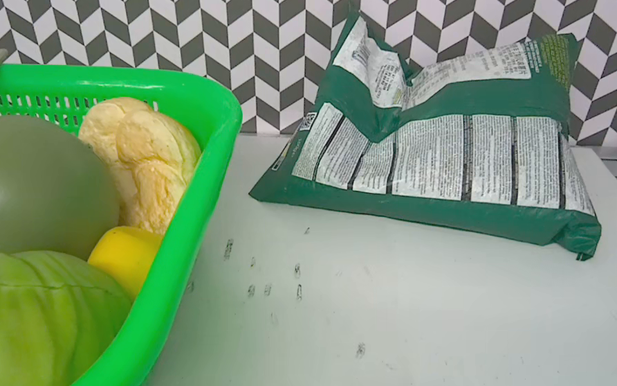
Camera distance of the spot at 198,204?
0.200 metres
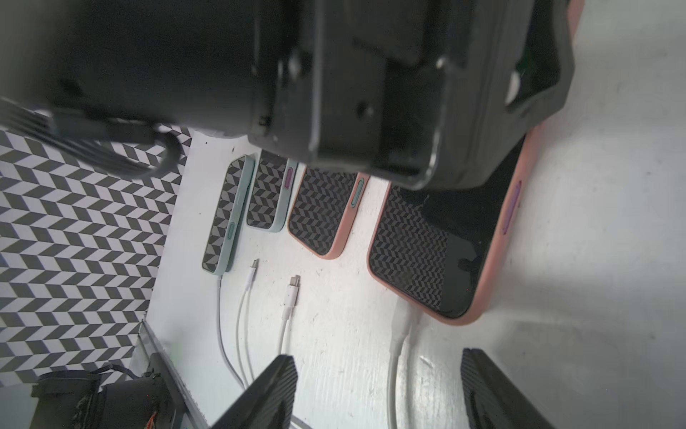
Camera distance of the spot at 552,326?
0.092 metres
